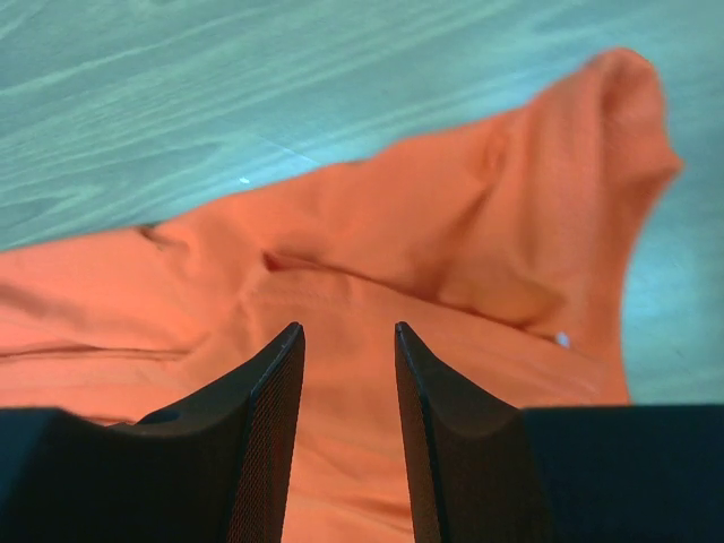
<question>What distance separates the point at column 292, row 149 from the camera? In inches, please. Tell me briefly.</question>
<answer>The point at column 292, row 149 is at a depth of 8.1 in.</answer>
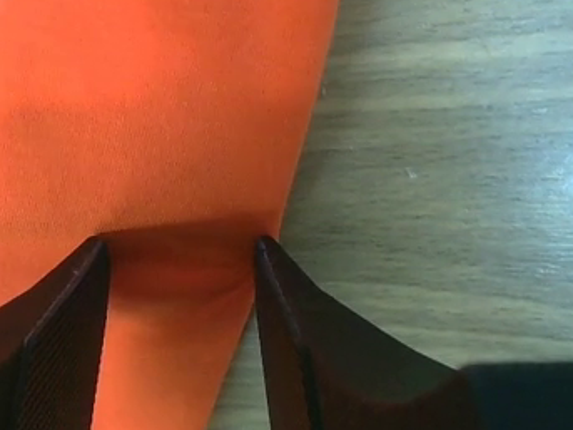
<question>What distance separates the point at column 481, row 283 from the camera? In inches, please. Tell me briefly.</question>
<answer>The point at column 481, row 283 is at a depth of 5.8 in.</answer>
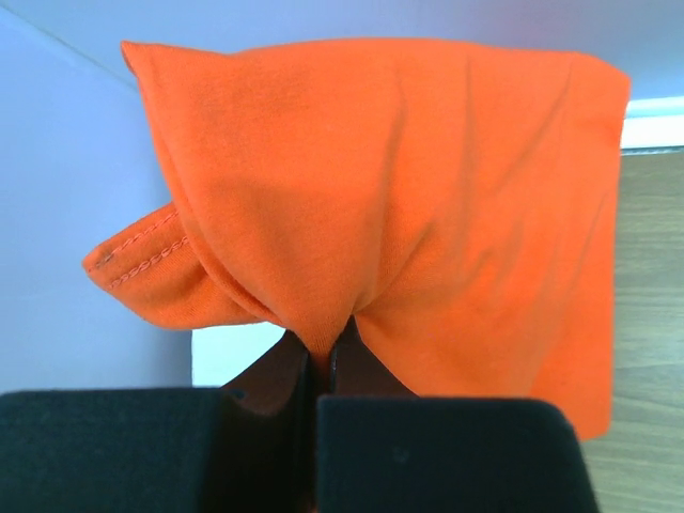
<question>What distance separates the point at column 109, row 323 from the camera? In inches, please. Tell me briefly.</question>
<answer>The point at column 109, row 323 is at a depth of 11.3 in.</answer>
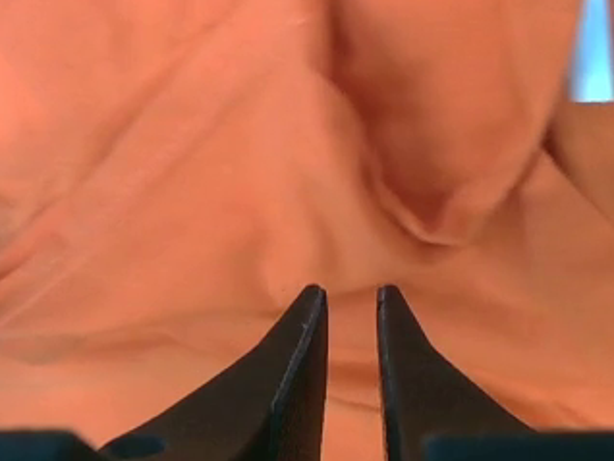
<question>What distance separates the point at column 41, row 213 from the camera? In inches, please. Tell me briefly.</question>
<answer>The point at column 41, row 213 is at a depth of 9.5 in.</answer>
